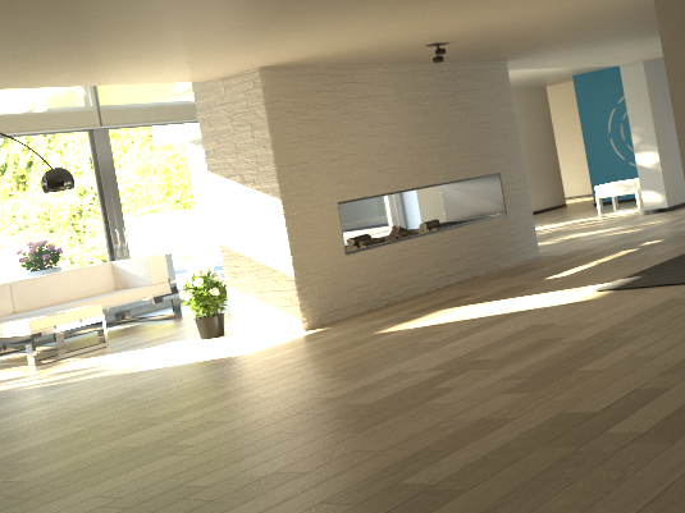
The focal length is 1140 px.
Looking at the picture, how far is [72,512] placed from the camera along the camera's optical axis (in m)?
4.08

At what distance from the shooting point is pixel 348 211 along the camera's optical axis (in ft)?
52.3

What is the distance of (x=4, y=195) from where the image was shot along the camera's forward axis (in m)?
11.2

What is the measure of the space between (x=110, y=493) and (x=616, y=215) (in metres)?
12.3

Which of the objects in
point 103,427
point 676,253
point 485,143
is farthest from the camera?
point 485,143

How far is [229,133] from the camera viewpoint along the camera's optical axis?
8.46 m

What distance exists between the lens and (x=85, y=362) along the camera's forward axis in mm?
8713

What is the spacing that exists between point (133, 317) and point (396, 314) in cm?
413

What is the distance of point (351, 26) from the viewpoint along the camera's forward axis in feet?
22.7

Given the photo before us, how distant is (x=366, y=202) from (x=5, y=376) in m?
8.32

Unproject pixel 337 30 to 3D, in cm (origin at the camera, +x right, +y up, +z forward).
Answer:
(-3, 140, 696)

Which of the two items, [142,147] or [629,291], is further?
[142,147]

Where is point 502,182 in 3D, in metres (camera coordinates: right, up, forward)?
(1.52, 0.71, 10.81)

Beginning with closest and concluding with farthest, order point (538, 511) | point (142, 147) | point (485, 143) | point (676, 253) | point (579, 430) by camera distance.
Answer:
point (538, 511)
point (579, 430)
point (676, 253)
point (485, 143)
point (142, 147)

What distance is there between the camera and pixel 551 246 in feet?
40.1

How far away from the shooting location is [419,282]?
9.53 m

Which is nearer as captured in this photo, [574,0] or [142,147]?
[574,0]

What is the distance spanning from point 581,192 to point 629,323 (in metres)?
17.3

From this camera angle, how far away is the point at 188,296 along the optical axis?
8.78m

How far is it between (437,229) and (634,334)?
181 inches

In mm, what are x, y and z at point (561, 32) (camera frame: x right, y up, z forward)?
(1816, 1858, 9349)

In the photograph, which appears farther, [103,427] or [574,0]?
[574,0]

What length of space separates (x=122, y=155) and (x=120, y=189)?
0.39 m
